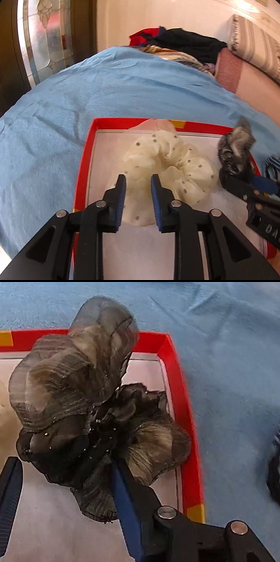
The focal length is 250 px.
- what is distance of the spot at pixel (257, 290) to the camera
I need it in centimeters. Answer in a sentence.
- The distance between the lens and the spot at pixel (257, 290) is 29.7 centimeters.
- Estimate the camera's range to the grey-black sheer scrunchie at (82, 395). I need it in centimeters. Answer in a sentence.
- Looking through the camera, the grey-black sheer scrunchie at (82, 395) is about 10.6 centimeters away.
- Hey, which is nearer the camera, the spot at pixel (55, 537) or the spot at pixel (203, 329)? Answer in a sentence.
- Between the spot at pixel (203, 329) and the spot at pixel (55, 537), the nearer to the camera turns out to be the spot at pixel (55, 537).
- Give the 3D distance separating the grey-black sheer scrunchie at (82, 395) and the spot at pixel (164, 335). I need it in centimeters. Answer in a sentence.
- The straight-line distance between the grey-black sheer scrunchie at (82, 395) and the spot at pixel (164, 335) is 10.4 centimeters.
